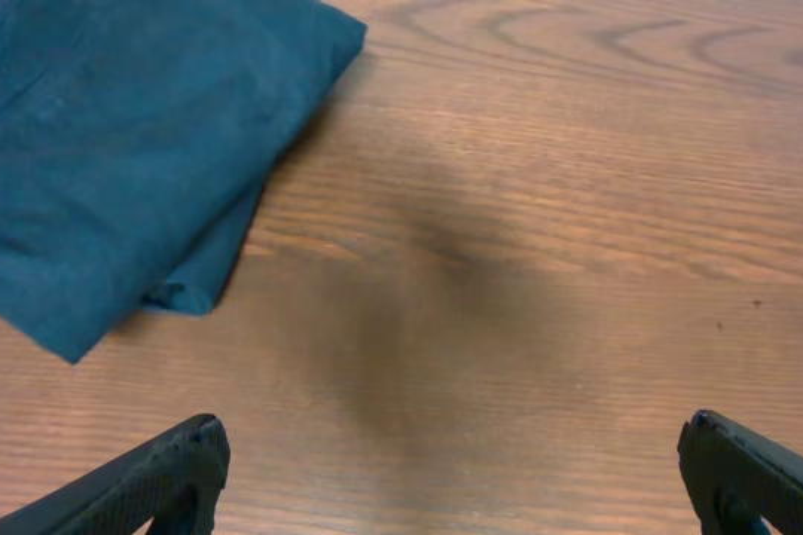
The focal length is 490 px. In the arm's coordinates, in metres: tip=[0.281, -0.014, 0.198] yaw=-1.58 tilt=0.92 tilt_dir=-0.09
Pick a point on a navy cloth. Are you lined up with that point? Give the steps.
Navy cloth: at (149, 97)
Where the gripper would land if lowered vertically: (413, 483)
Error right in the picture ≈ -0.170 m
Error up in the picture ≈ 0.202 m
Picture right, in the arm's axes = (cos(yaw), sin(yaw)) = (cos(-1.58), sin(-1.58)) = (-0.009, -1.000)
Picture up, in the arm's axes = (-sin(yaw), cos(yaw)) = (1.000, -0.009)
Move = error right × picture right + error up × picture up = -0.170 × (-0.009, -1.000) + 0.202 × (1.000, -0.009) = (0.204, 0.168) m
Target = tip + move = (0.281, -0.014) + (0.204, 0.168) = (0.485, 0.154) m
Distance to move = √(0.204² + 0.168²) = 0.264 m
Lined up (within 0.02 m)? 0.264 ≥ 0.02, so no
